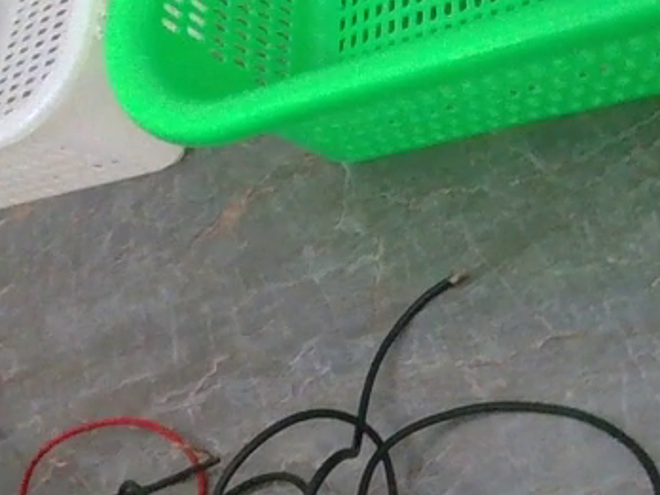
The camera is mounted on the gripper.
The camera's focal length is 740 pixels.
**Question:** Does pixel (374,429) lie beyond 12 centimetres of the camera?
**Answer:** Yes

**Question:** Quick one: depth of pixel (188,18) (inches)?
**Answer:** The z-distance from the camera to pixel (188,18) is 11.8 inches.

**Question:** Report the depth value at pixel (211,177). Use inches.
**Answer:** The range from the camera to pixel (211,177) is 14.5 inches.

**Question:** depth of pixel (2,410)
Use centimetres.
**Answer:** The camera sees pixel (2,410) at a depth of 38.8 centimetres.

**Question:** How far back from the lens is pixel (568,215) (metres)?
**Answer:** Pixel (568,215) has a depth from the camera of 0.269 metres.

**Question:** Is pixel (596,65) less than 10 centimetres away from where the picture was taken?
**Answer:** No

